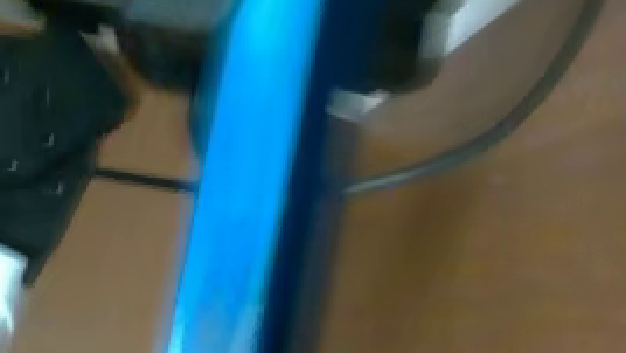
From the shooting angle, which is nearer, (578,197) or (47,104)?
(47,104)

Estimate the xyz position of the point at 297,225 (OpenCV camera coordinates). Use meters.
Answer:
(-0.002, 0.005, 0.085)

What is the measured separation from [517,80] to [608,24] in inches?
4.05

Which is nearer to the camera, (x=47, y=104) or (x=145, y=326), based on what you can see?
(x=47, y=104)

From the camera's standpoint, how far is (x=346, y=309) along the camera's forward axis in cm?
83.8

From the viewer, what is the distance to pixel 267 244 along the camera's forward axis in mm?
87

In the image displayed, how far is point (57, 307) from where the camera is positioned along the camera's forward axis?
853 millimetres

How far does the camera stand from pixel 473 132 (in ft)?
2.245

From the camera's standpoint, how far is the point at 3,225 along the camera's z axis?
223mm

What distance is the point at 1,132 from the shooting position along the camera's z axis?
215 millimetres

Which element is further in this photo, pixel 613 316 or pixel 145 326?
pixel 145 326

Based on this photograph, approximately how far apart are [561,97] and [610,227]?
125 millimetres

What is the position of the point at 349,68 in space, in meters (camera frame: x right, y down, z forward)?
(0.004, -0.012, 0.089)

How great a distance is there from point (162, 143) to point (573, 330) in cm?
57.2

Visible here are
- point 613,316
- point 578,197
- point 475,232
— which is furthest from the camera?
point 475,232

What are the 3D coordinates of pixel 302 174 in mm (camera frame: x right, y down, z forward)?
(-2, 0, 85)

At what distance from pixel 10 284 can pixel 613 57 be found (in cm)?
43.0

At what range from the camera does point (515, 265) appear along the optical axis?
0.562 metres

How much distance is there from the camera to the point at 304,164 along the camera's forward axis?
0.281ft

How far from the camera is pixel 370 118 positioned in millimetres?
961

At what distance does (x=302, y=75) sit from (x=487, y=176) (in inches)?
22.31

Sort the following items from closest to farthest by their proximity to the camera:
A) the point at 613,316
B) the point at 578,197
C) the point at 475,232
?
the point at 613,316 → the point at 578,197 → the point at 475,232

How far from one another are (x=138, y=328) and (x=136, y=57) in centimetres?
68.4
